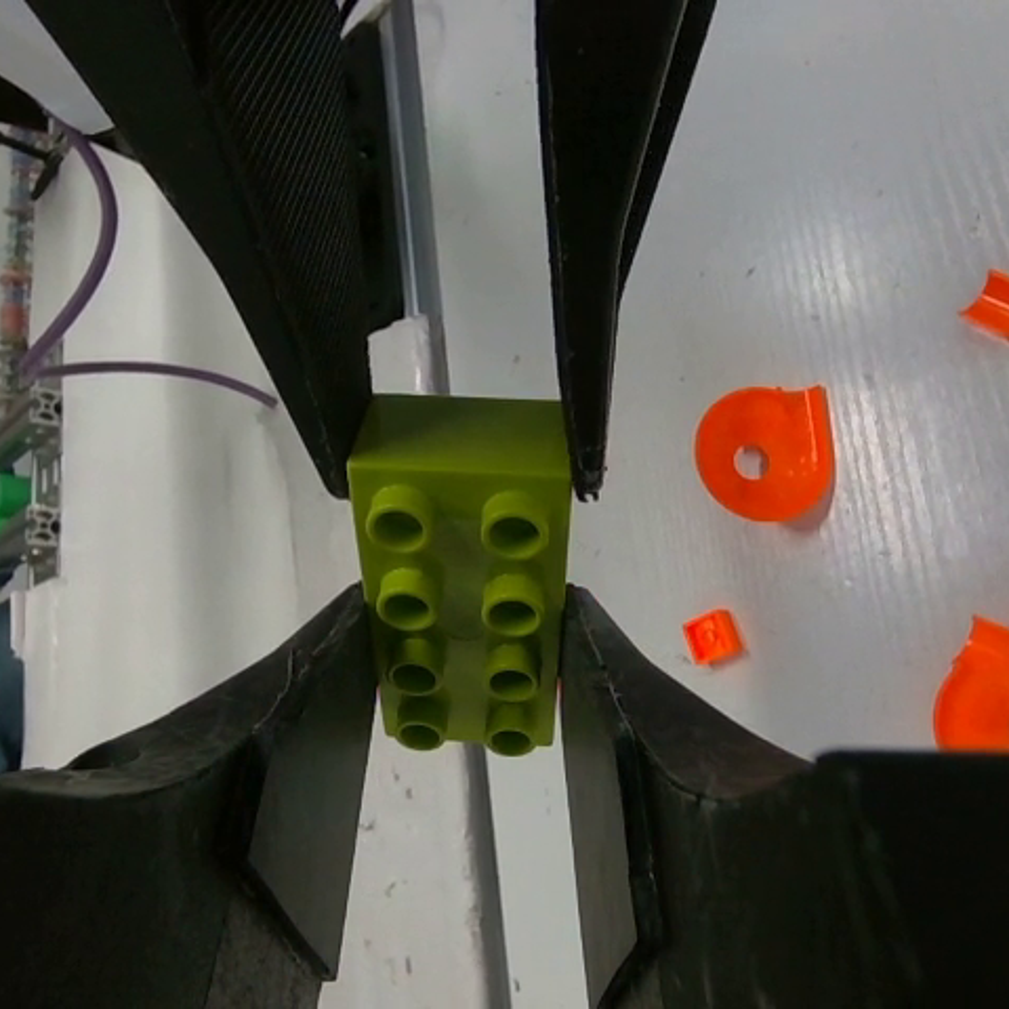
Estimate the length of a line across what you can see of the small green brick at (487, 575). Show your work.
Real size ≈ 3.0 cm
Opposite edges: (361, 570), (563, 579)
Size in the image = sqrt((563 - 361)^2 + (579 - 570)^2) = 202 px
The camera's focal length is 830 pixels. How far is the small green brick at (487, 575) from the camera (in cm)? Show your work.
Distance from the camera = focal length * real size / size in the image = 830 * 3.0 / 202 = 12.3 cm
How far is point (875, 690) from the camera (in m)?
0.264
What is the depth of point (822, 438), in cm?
28.2
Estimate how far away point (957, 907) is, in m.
0.031
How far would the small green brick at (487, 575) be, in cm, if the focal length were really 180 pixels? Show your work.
Distance from the camera = focal length * real size / size in the image = 180 * 3.0 / 202 = 2.7 cm
